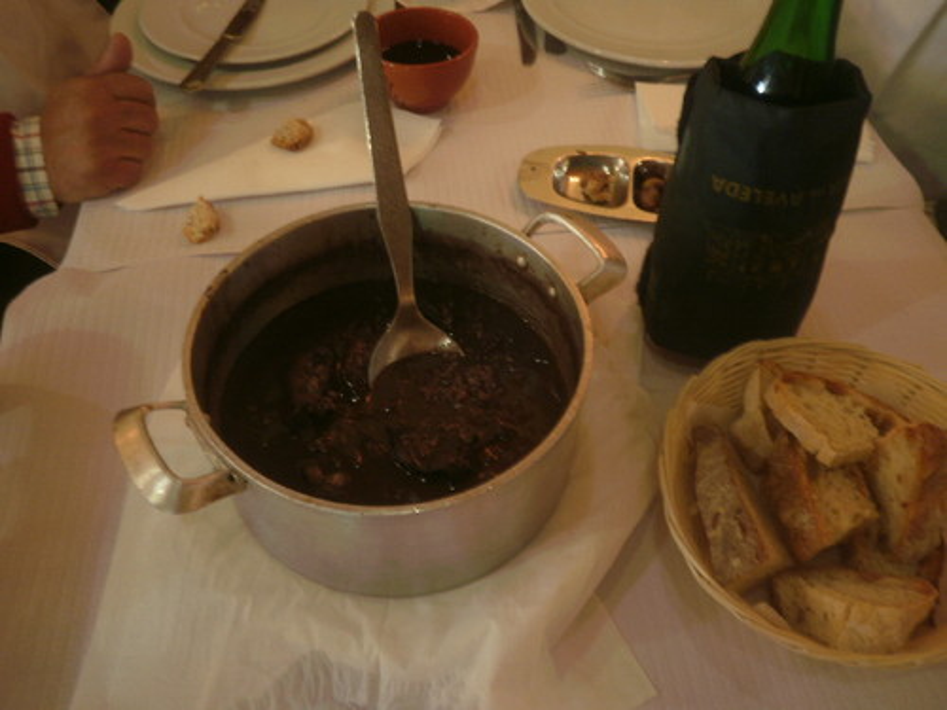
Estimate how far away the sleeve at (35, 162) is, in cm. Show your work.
Edge pixels: (22, 117), (43, 219)
Real size ≈ 7.7 cm
Size in pixels = √((43 - 22)² + (219 - 117)²) = 104 px
Focal length ≈ 850 px
Distance from the camera = focal length · real size / size in pixels = 850 · 7.7 / 104 = 62.9 cm
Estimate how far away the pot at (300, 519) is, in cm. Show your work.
Edge pixels: (116, 417), (579, 417)
Real size ≈ 27.3 cm
Size in pixels = 579 - 116 = 463 px
Distance from the camera = focal length · real size / size in pixels = 850 · 27.3 / 463 = 50.1 cm
